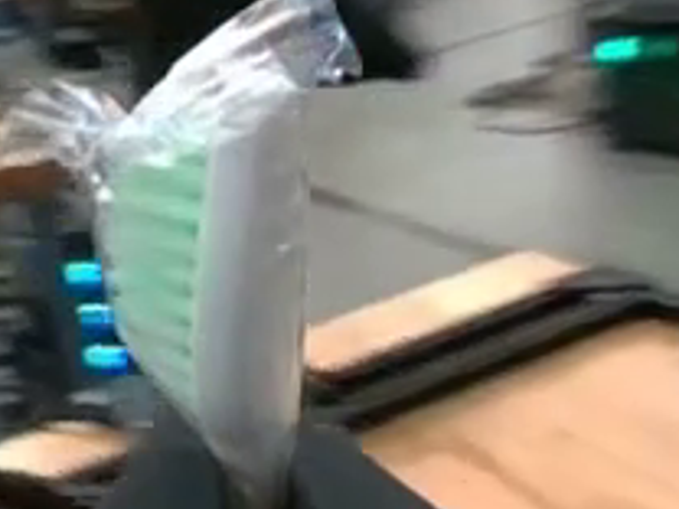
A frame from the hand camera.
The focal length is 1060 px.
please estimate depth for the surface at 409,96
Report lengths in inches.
210.5
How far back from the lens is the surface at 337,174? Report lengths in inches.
174.8
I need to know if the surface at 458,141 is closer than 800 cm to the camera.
Yes
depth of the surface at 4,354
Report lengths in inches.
105.5
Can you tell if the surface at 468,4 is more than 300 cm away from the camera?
Yes
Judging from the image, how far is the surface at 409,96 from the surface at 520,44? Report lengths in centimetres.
69.8
